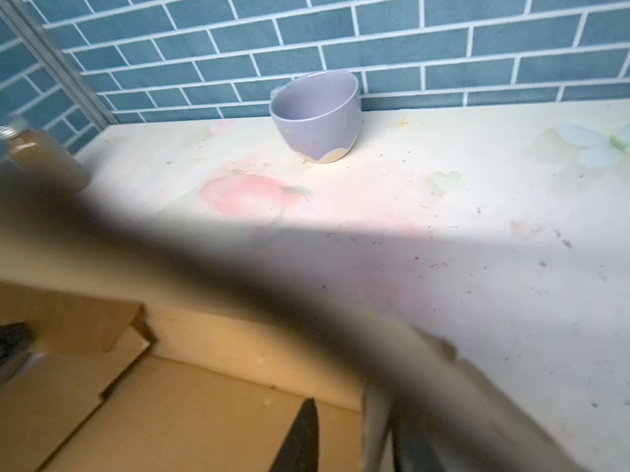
Operator: Reading across the image the way English is read, which one comes earlier, the purple cup or the lid?
Robot: the lid
Operator: Loading items starting from the right side of the image, is the lid loaded after or before the purple cup?
Robot: after
Operator: Would turning the camera to the left make the spice jar drift toward the edge of the frame?
Robot: no
Operator: Which side of the spice jar would you tap to send it toward the middle of the picture, right or left?
Robot: left
